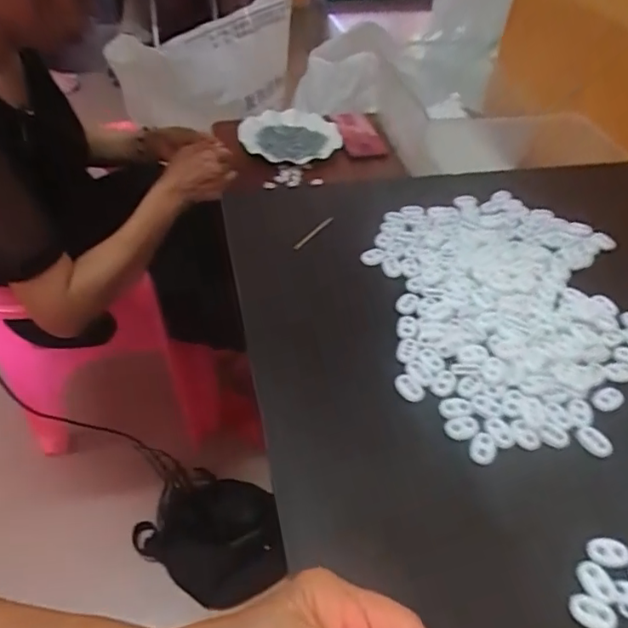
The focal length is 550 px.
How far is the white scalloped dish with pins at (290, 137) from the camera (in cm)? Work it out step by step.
Endpoints: (237, 138), (342, 138)
Real size ~ 19.9 cm
Apparent size = 342 - 237 = 105 px
Distance = focal length * real size / apparent size = 550 * 19.9 / 105 = 104.2 cm
